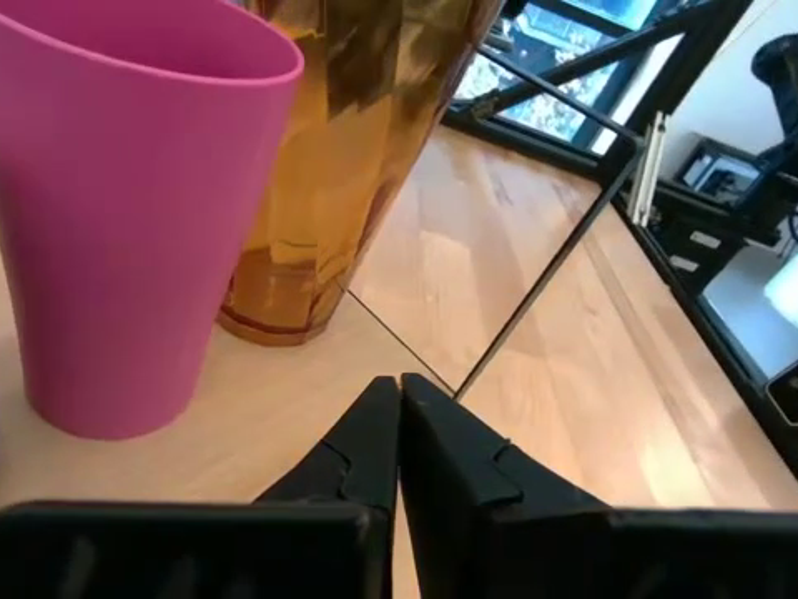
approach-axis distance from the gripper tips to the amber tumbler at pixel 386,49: 8 cm
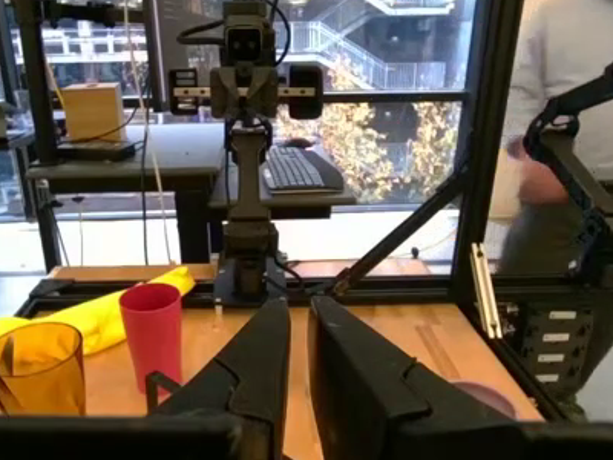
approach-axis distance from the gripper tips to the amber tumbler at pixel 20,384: 28 cm
